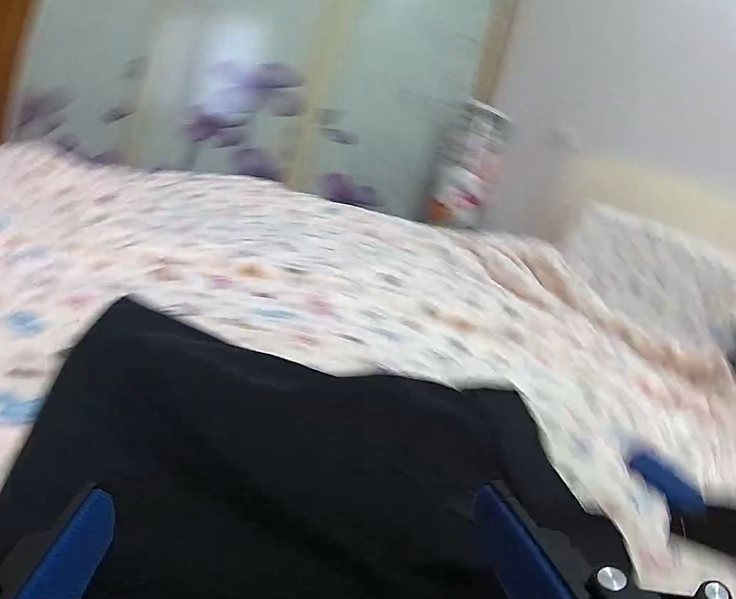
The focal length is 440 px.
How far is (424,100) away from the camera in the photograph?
2.190 meters

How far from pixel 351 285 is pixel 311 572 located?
1.511 ft

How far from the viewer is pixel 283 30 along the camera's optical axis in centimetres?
186.6

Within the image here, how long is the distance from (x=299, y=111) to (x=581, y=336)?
1.771 m

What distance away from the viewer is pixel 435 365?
1.517ft

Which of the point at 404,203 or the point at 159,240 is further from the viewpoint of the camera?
the point at 404,203

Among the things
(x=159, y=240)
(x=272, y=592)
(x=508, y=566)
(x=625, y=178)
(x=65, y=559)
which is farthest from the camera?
(x=625, y=178)

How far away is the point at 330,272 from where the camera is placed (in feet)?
2.142

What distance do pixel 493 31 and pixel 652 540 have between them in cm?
261.4

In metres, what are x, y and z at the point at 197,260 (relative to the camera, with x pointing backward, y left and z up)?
(-0.520, 0.211, 0.053)

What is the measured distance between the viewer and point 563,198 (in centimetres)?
151.2

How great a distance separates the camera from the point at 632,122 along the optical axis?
132.8 cm

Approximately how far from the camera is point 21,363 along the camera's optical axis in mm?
233

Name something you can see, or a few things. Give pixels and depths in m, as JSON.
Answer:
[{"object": "black pants", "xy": [282, 528], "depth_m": 0.174}]

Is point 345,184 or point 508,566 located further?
point 345,184

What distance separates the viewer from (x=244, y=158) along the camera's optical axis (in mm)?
2048

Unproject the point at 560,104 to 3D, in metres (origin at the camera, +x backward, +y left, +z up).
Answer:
(-1.723, -0.899, 0.905)

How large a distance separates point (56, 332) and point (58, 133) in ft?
6.930
